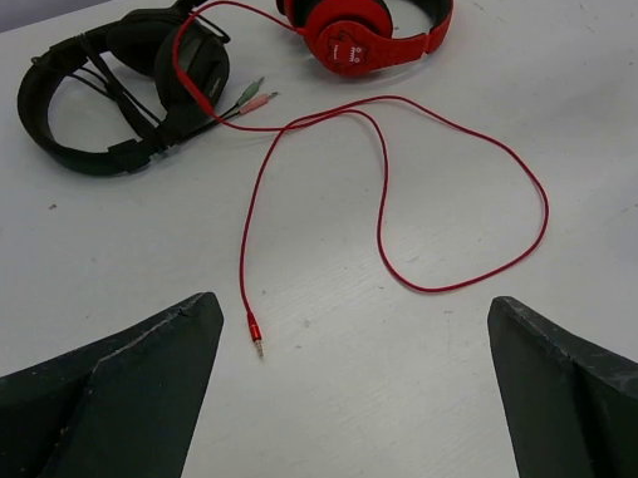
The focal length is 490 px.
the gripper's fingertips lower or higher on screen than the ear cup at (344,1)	lower
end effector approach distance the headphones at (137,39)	36.7 cm
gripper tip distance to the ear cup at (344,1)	40.3 cm
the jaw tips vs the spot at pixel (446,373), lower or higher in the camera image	higher
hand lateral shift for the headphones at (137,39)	21.9 cm left
